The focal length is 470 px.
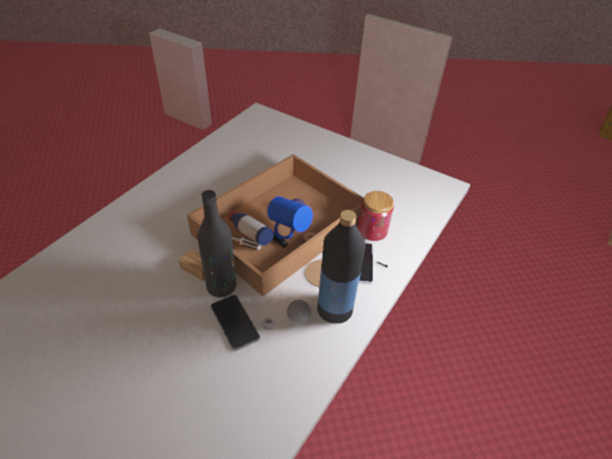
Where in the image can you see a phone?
(234,322)

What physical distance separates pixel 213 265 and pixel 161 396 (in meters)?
0.30

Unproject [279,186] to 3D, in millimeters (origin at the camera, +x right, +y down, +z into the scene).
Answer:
(-83, -134, 1471)

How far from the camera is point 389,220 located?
50.31 inches

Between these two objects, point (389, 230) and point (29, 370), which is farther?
point (389, 230)

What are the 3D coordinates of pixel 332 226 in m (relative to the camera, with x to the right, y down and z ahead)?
(0.070, -0.009, 1.251)

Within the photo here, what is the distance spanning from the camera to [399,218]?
1.39 m

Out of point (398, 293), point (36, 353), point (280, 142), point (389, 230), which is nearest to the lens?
point (36, 353)

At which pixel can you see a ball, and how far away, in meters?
[299,311], 1.081 meters

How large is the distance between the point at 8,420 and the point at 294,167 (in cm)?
97.7

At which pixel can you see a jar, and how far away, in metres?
(375,216), 1.249 metres

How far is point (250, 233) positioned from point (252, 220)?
0.133 feet

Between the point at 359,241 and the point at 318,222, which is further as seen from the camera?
the point at 318,222

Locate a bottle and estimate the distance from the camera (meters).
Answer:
[340, 270], 0.986 meters

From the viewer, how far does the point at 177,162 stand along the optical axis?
1541 millimetres

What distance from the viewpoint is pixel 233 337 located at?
3.530 ft

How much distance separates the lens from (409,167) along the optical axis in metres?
1.57

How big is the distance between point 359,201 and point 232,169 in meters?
0.44

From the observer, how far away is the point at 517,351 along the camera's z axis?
218.0 cm

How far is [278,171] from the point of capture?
1447 mm

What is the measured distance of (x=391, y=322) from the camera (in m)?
2.26
